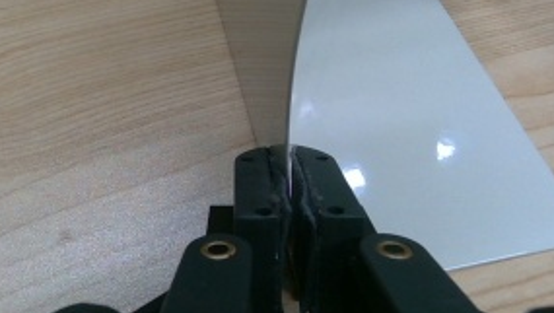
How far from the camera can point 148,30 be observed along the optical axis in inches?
5.72

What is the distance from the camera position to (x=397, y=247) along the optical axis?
0.238ft

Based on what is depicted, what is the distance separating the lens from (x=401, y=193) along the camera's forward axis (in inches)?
4.87

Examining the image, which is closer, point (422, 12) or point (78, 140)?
point (78, 140)

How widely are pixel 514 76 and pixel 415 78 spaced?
0.04 meters

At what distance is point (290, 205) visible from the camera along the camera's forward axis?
0.09 m

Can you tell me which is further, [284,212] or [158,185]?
[158,185]

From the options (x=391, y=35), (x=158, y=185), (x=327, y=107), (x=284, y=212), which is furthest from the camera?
(x=391, y=35)

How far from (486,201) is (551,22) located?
9.5 centimetres

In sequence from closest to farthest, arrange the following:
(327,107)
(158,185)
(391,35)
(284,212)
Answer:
(284,212) → (158,185) → (327,107) → (391,35)

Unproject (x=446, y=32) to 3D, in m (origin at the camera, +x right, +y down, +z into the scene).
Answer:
(0.063, -0.047, 0.165)

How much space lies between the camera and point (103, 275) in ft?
0.33

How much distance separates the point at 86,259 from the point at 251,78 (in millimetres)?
61

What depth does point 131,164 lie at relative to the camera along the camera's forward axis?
11.7 centimetres

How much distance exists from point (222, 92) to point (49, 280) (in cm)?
7.3

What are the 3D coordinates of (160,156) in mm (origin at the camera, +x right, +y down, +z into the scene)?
(-34, 0, 119)

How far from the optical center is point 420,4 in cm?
17.2

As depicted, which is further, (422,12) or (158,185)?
(422,12)

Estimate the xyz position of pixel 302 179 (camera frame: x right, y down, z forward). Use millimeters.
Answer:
(5, 5, 88)

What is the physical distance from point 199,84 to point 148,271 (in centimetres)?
6.2

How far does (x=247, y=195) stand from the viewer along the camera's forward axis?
0.08 metres

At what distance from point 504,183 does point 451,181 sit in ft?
0.05

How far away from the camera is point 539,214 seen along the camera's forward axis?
126mm
